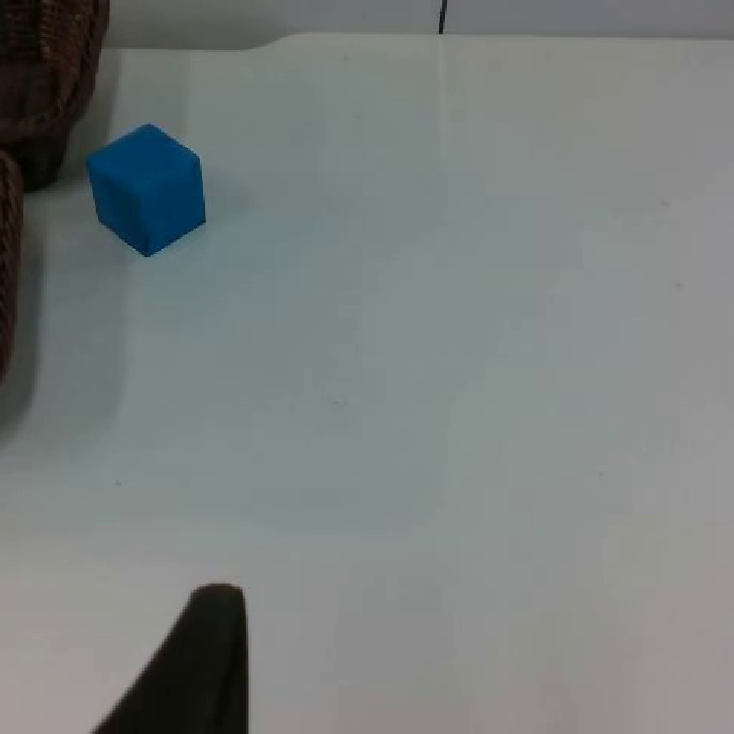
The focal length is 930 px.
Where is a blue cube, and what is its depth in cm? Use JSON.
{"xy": [147, 179], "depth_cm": 53.8}
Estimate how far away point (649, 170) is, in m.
0.618
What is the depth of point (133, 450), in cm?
47.7
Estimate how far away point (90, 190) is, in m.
0.613
